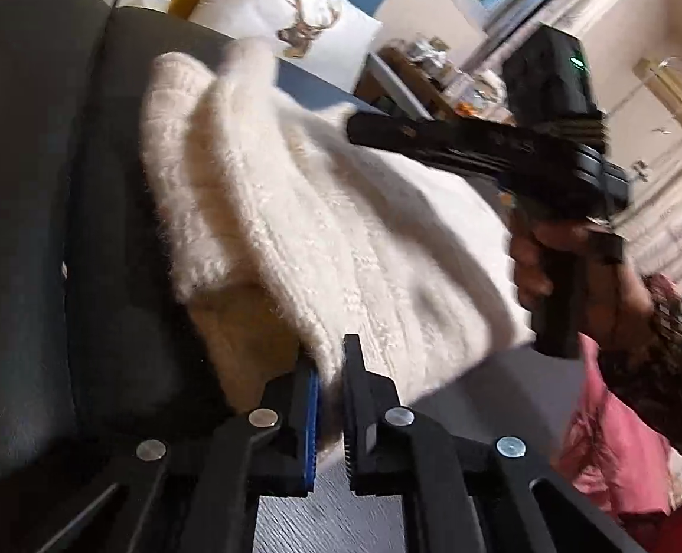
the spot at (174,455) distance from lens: 3 inches.
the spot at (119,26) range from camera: 9 inches.
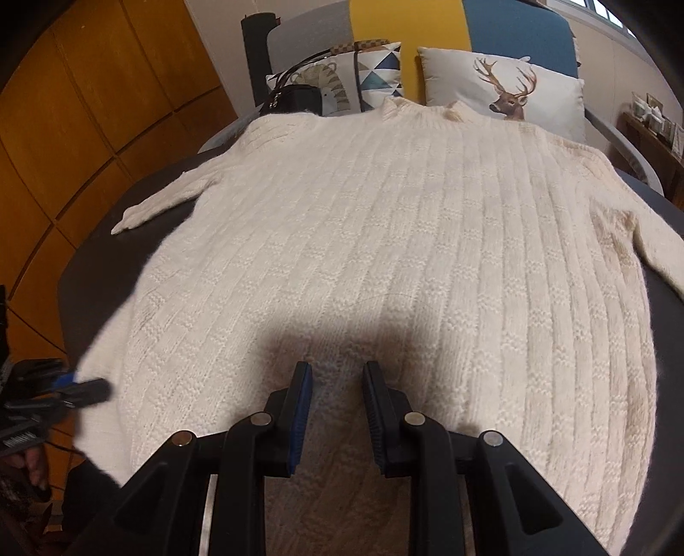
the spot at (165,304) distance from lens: 7 inches.
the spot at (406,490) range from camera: 3 inches.
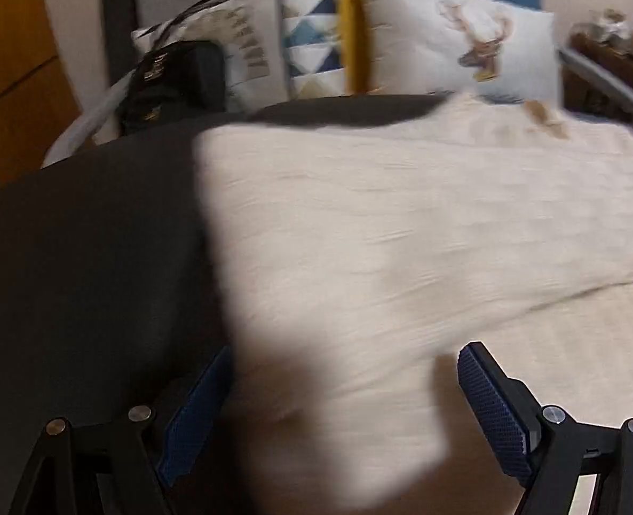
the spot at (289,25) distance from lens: 22 inches.
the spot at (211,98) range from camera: 21 inches.
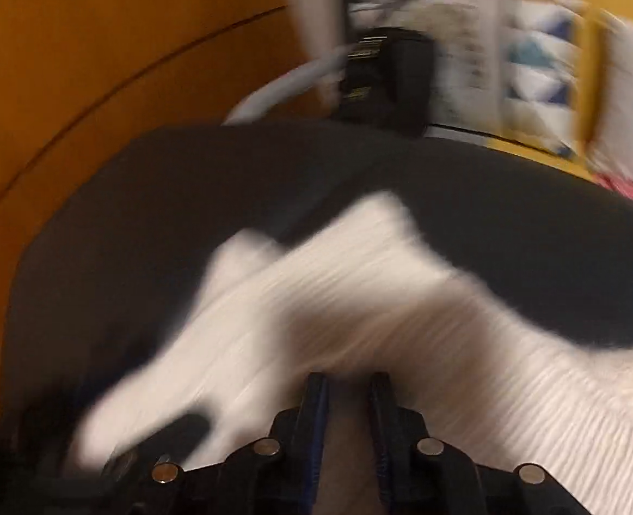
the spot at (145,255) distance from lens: 12 inches.
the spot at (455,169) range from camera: 9 inches.
